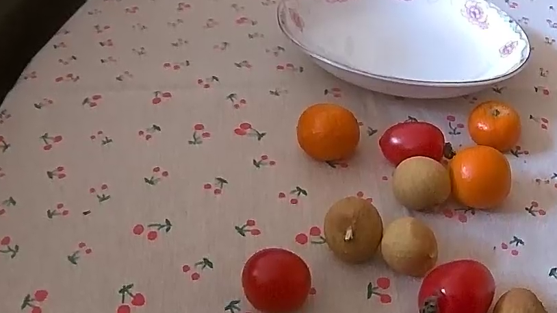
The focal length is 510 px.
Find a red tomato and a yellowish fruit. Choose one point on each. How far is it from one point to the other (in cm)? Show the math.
Red tomato: pixel (274, 277), depth ≈ 21.2 cm
Yellowish fruit: pixel (410, 251), depth ≈ 22.4 cm
Difference in the image plane ≈ 6.2 cm
Depth difference = 22.4 − 21.2 = 1.2 cm
Distance = √(difference in the image plane² + depth difference²) = √(6.2² + 1.2²) = 6.3 cm
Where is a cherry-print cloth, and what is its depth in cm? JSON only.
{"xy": [141, 159], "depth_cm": 29.1}
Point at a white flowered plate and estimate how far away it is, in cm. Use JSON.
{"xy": [395, 35], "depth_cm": 38.3}
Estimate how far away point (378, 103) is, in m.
0.33
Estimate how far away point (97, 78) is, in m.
0.35
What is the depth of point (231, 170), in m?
0.29
